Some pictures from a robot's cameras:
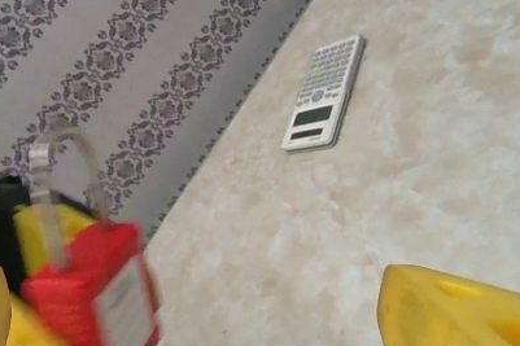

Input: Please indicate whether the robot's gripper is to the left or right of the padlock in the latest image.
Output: right
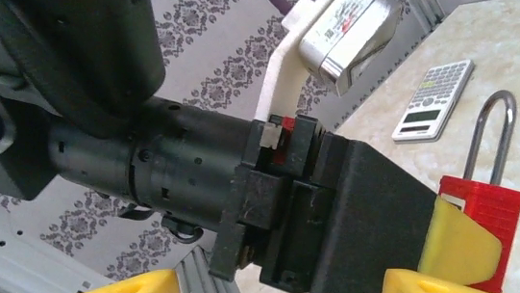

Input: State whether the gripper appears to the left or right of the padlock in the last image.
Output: left
